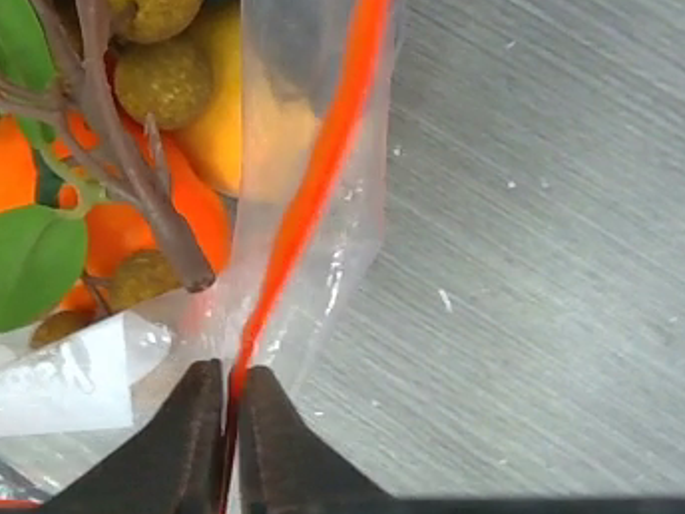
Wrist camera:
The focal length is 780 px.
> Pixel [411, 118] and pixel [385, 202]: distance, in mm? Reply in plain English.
Taking depth into account, pixel [411, 118] and pixel [385, 202] are 33 millimetres apart.
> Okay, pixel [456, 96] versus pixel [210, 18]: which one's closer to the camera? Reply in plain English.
Checking pixel [456, 96] against pixel [210, 18], the one with less depth is pixel [210, 18].
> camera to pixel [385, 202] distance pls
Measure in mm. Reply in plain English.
The distance from the camera to pixel [385, 202] is 310 millimetres.
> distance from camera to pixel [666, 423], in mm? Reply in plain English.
The z-distance from the camera to pixel [666, 423] is 317 millimetres.
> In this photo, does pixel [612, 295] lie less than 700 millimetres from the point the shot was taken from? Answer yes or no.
Yes.
